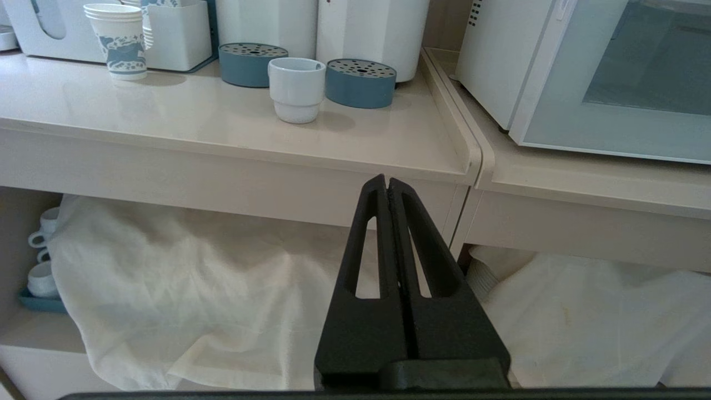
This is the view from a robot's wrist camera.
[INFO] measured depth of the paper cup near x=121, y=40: 54.0 centimetres.
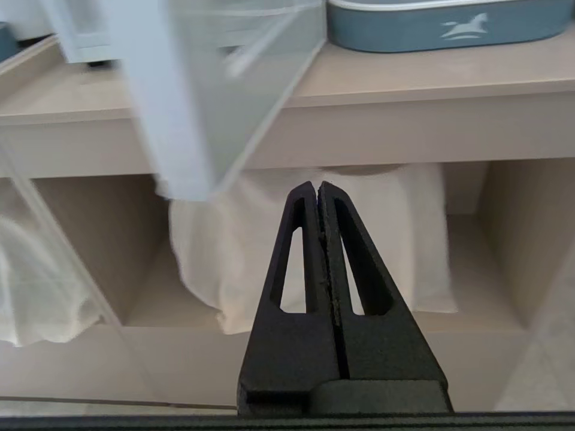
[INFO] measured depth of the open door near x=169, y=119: 24.0 centimetres.
